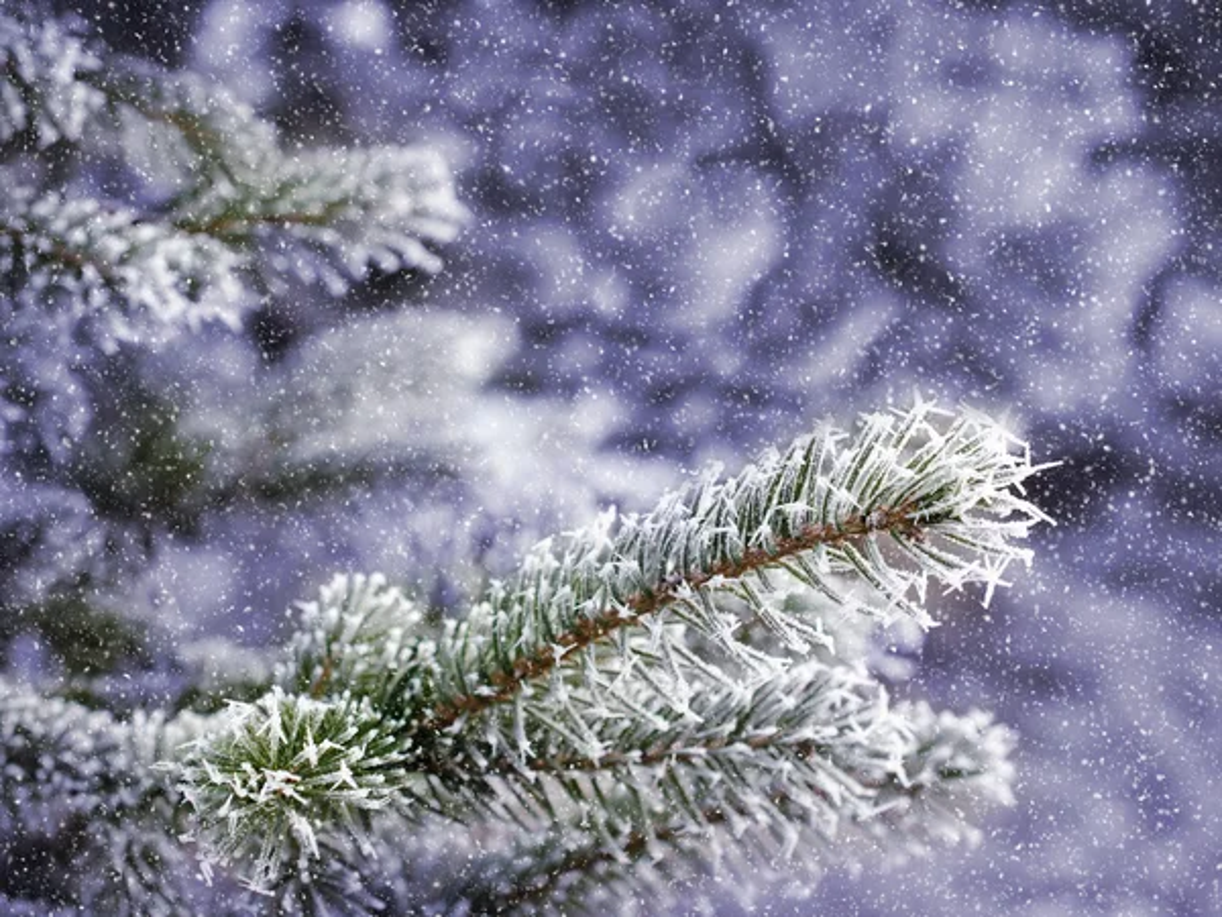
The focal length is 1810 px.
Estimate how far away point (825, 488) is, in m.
0.305
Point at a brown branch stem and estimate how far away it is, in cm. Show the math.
Position in the image: (656, 604)
Edges: (424, 726), (909, 506)
Size in pixels = sqrt((909 - 424)**2 + (726 - 506)**2) = 533 px
Real size ~ 9.7 cm
Distance = focal length * real size / size in pixels = 1810 * 9.7 / 533 = 32.9 cm
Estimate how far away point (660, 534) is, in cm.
32.4
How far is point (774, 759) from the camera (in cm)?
34.4
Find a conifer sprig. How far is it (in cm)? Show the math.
Position in the image: (652, 671)
Edges: (194, 799), (1025, 555)
Size in pixels = sqrt((1025 - 194)**2 + (799 - 555)**2) = 866 px
Real size ~ 16.5 cm
Distance = focal length * real size / size in pixels = 1810 * 16.5 / 866 = 34.5 cm
